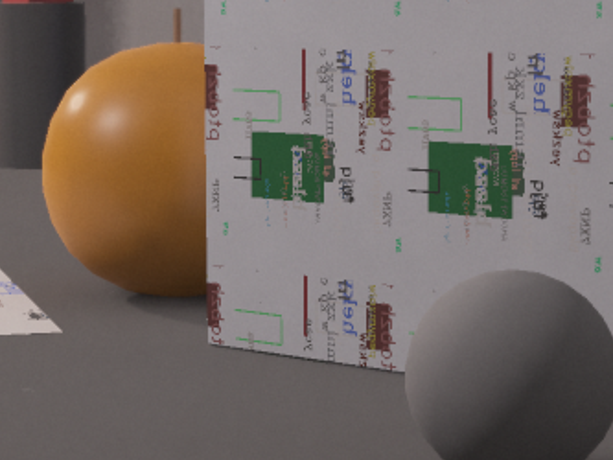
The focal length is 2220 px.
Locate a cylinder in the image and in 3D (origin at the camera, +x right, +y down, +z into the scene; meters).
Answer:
(30,74), at (-0.134, -0.076, 1.072)

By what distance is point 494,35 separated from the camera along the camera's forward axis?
1.636 ft

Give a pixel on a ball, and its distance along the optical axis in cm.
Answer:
(512, 378), 39.4 cm

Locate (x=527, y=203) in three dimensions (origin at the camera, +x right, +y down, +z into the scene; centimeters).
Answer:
(4.9, -0.6, 49.7)

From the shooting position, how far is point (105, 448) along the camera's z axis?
0.447m

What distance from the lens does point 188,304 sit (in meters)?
0.637

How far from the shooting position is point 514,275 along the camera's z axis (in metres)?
0.407

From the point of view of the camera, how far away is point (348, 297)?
21.03 inches

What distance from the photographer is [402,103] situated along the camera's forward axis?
518mm

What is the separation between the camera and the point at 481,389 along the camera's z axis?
1.295 ft

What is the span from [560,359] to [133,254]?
0.247 metres

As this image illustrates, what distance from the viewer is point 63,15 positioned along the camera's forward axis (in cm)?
107.4

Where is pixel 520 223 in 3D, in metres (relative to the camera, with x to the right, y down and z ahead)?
(0.048, -0.001, 0.499)
